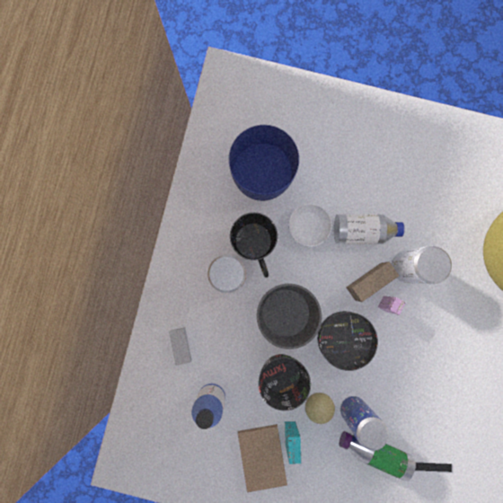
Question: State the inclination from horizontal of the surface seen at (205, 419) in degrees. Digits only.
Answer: 0

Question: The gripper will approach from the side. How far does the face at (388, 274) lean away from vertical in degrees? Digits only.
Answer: 90

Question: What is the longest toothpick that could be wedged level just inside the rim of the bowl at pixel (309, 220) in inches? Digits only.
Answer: 3

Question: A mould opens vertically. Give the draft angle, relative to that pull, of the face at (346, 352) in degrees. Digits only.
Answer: 90

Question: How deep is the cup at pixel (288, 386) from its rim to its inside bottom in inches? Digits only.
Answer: 3

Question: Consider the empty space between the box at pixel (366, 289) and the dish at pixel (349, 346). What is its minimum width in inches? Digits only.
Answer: 1

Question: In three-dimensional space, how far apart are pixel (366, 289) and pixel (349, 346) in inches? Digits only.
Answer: 5

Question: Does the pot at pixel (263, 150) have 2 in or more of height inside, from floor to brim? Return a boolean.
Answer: true

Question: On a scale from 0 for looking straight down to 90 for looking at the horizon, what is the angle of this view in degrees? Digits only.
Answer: 4

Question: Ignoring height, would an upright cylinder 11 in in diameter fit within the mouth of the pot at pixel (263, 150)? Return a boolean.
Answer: false

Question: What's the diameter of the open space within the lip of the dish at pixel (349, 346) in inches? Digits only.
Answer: 4

